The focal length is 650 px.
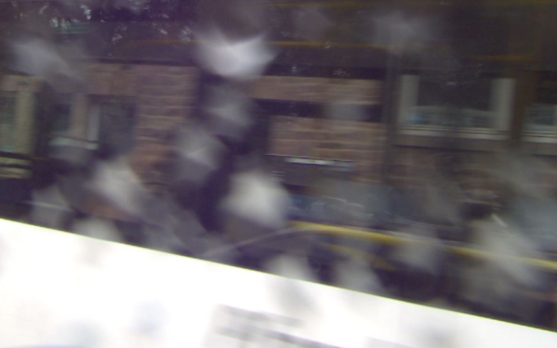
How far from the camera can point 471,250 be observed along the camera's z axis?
1.83 meters

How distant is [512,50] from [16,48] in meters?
2.49

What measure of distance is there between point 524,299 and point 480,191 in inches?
101

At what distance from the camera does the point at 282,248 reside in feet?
7.39

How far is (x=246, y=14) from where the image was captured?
234 cm

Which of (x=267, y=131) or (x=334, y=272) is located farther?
(x=334, y=272)

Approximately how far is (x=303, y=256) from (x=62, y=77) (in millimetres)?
3843

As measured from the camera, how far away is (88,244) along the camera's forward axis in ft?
14.2

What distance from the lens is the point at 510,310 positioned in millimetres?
3510

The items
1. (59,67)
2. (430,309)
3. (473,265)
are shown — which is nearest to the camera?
(473,265)

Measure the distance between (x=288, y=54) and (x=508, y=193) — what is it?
2618mm

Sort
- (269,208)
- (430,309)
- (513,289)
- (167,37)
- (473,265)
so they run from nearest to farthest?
(473,265), (269,208), (513,289), (430,309), (167,37)

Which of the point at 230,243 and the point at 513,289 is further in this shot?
the point at 513,289

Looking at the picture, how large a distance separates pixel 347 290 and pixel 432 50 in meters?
1.59

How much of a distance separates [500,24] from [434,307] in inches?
100

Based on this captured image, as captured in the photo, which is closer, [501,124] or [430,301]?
[501,124]

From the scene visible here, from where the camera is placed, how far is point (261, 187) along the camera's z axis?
2.76 metres

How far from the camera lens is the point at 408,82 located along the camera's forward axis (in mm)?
4373

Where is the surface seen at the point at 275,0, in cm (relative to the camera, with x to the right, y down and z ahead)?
(-2, -56, 219)

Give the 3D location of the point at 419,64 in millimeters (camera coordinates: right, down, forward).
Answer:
(857, -658, 4204)

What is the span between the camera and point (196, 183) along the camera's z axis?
7.34 feet

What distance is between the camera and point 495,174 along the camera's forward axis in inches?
71.0

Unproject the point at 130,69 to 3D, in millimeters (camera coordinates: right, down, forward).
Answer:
(-1068, -724, 4552)
